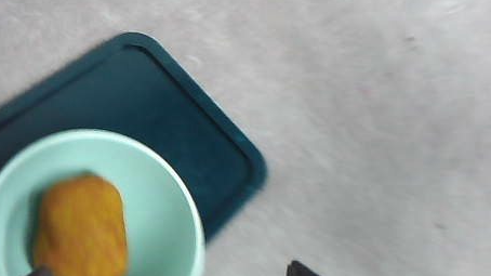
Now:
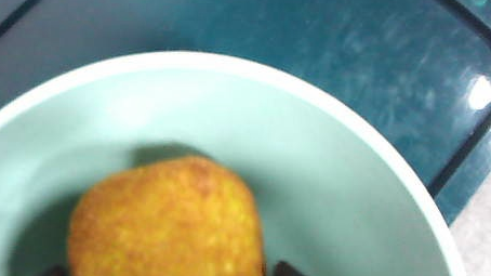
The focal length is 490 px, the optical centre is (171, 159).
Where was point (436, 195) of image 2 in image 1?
[212, 219]
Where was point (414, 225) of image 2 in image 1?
[187, 208]
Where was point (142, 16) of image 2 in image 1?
[86, 120]
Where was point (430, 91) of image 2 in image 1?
[215, 174]
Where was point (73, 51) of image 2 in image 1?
[50, 131]
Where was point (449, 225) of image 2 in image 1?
[217, 234]
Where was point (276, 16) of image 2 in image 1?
[149, 131]
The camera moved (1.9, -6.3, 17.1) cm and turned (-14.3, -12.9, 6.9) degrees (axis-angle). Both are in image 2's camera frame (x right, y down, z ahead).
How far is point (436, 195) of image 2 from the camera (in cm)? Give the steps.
In image 1: (212, 219)
Lens distortion: small
Corrected for the turn = (212, 219) rotated by (14.3, 12.9, -6.9) degrees = (328, 83)
Parallax in y = 83 - 195 = -112 px
Pixels from centre = 83 - 159 = -76 px
Depth = (focal length * move down - pixels from centre * move ahead) / parallax = (490 * (-6.3) - (-76) * 17.1) / (-112) = (-3087 - (-1299.6)) / (-112) = -1787.4 / (-112) = 16.0 cm
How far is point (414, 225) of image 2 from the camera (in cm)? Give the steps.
In image 1: (187, 208)
Lens distortion: small
Corrected for the turn = (187, 208) rotated by (14.3, 12.9, -6.9) degrees = (300, 75)
Parallax in y = 75 - 225 = -150 px
Pixels from centre = 75 - 159 = -84 px
Depth = (focal length * move down - pixels from centre * move ahead) / parallax = (490 * (-6.3) - (-84) * 17.1) / (-150) = (-3087 - (-1436.4)) / (-150) = -1650.6 / (-150) = 11.0 cm
